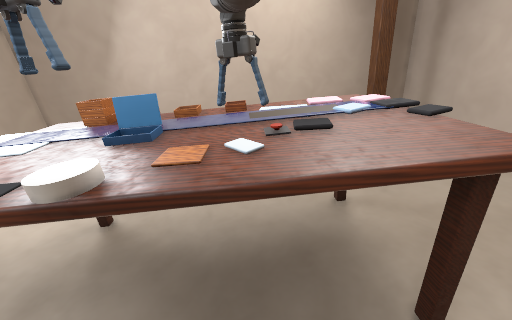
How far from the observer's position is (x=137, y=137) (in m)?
0.840

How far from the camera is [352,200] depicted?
163.9cm

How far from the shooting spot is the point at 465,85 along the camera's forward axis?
7.214ft

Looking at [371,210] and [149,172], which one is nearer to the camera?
[149,172]

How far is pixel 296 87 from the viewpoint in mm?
2954

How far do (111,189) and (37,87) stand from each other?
3.401 m

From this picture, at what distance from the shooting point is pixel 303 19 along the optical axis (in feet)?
8.710

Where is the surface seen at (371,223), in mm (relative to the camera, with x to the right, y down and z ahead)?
(722, 397, 1402)

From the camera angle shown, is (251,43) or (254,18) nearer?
(251,43)

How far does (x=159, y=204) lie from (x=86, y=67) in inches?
123.29

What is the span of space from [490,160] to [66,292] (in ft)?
5.758

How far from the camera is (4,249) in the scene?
4.866 feet

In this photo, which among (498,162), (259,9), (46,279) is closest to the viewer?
(498,162)

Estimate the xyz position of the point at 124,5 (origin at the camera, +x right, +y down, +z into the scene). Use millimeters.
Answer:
(-1467, -1723, 2499)

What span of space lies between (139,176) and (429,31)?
11.030 feet

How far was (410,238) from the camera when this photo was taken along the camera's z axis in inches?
49.74

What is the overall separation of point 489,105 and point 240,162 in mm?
2593

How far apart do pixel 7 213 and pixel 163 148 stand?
39.3cm

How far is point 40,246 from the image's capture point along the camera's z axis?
1.479m

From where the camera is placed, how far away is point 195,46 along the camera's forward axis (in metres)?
2.698

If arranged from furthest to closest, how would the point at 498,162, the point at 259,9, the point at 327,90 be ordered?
the point at 327,90 > the point at 259,9 > the point at 498,162

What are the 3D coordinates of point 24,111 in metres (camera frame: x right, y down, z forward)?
(-2.765, -0.579, 2.677)
